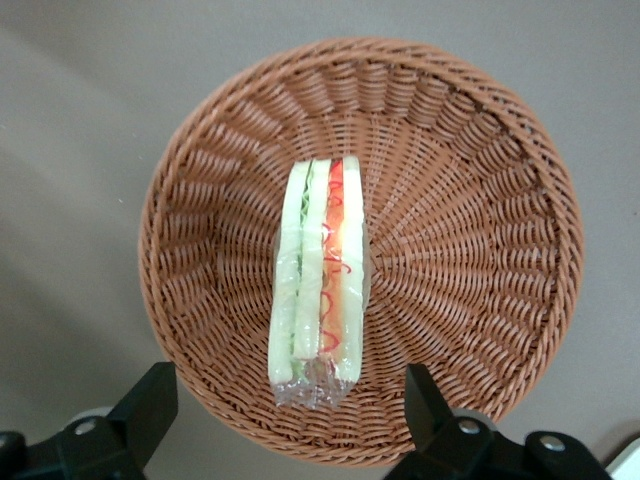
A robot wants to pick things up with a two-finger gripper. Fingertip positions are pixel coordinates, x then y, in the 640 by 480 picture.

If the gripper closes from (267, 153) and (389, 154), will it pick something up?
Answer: No

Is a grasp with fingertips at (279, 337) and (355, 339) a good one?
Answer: No

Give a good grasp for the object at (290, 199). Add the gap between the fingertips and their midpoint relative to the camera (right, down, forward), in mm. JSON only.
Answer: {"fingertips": [[240, 290], [399, 312]], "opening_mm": 89, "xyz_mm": [-2, 31, 216]}

